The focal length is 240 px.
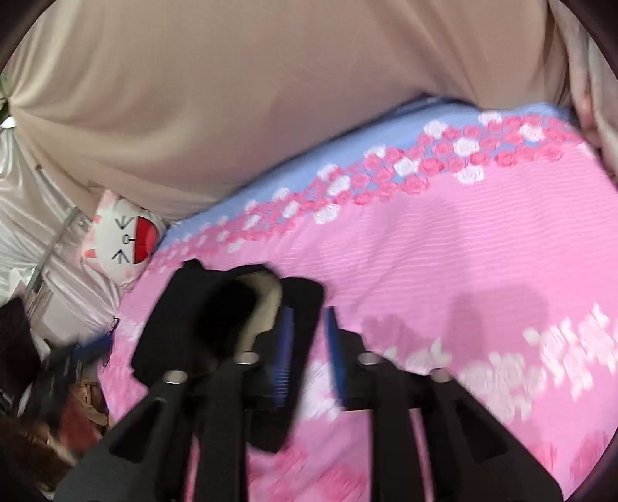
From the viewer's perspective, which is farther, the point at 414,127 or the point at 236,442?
the point at 414,127

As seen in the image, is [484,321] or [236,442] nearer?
[236,442]

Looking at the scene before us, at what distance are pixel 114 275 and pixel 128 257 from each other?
114 mm

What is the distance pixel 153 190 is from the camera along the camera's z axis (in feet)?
1.97

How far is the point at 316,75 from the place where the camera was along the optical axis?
10.52 inches

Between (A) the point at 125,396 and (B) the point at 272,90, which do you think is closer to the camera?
(B) the point at 272,90

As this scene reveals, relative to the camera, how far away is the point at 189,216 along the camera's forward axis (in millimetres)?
748

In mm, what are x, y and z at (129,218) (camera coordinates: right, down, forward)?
(-698, -132, 755)

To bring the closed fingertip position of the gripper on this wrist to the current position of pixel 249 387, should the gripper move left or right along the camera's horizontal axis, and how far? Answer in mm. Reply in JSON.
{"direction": "left", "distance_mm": 20}

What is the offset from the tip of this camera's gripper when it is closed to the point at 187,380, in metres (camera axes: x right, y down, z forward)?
(-0.042, 0.009, -0.062)

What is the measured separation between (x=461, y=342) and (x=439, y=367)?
25 millimetres

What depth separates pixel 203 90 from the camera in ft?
0.94

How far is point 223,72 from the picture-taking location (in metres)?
0.26

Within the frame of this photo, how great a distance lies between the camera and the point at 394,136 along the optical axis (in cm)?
34.2

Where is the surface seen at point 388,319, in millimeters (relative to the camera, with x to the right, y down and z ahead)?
(72, 57, 188)

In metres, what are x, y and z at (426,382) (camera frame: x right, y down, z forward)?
(0.044, 0.047, 0.067)

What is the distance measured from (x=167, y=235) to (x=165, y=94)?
2.377 feet

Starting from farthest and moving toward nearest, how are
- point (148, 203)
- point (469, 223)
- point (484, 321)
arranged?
1. point (148, 203)
2. point (469, 223)
3. point (484, 321)

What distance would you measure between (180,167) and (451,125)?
0.54 metres

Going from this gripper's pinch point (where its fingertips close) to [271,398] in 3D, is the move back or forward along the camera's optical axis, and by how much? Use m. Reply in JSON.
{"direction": "back", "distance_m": 0.062}

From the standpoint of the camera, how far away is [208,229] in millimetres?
596

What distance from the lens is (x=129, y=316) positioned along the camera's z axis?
610mm

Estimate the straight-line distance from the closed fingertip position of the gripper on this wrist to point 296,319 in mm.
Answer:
98

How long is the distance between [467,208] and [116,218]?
3.505ft

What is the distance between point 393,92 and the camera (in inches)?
11.23

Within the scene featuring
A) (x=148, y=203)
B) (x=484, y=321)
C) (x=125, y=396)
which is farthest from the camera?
(x=148, y=203)

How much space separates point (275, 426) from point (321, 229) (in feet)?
0.80
